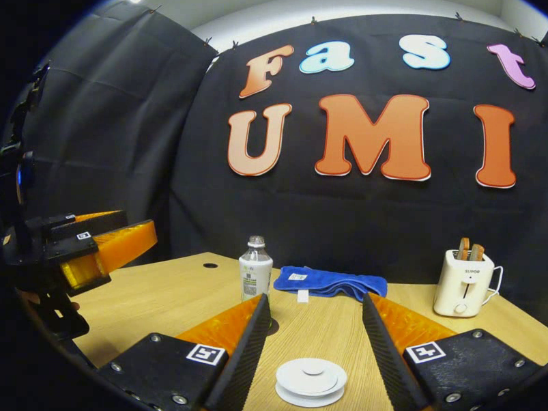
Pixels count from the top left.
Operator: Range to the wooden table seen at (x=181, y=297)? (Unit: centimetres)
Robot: I'd estimate 49.5 cm.
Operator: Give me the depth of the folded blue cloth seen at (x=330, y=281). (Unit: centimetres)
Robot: Its depth is about 57.8 cm.
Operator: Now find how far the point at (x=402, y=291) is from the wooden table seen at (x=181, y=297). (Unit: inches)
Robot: They're about 24.5 in apart.
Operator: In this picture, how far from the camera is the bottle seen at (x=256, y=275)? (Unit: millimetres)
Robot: Around 410 mm.
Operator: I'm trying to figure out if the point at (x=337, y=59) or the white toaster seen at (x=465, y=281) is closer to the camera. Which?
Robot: Looks like the white toaster seen at (x=465, y=281).
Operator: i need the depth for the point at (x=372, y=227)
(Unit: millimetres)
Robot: 588 mm.
